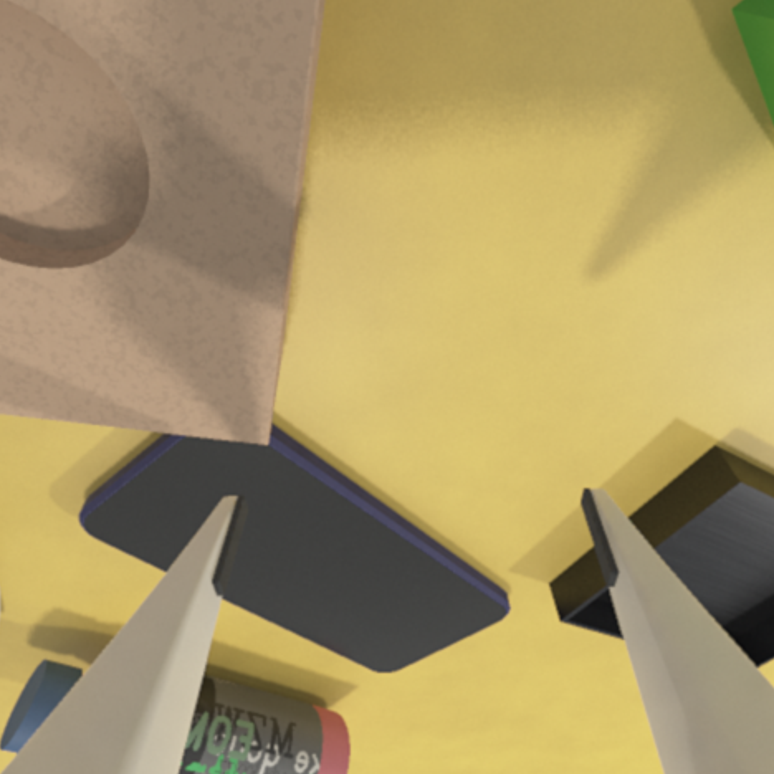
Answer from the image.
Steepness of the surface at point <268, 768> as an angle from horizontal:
58°
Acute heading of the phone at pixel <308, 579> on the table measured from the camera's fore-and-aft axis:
38°
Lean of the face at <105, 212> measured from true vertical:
90°
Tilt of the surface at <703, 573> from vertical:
90°
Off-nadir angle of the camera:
38°
